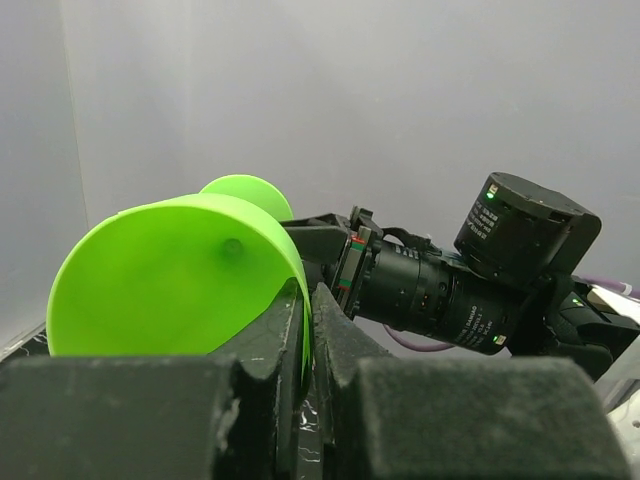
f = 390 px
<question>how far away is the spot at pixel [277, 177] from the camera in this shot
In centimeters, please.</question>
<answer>62.1 cm</answer>
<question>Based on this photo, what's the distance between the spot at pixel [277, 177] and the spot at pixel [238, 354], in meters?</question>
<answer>0.555 m</answer>
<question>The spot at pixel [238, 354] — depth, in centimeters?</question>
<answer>8.2 cm</answer>
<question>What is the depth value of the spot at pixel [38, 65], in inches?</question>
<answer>24.2 in</answer>
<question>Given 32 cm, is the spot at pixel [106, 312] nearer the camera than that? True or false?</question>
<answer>true</answer>
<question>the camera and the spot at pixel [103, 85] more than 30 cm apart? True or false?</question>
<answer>true</answer>
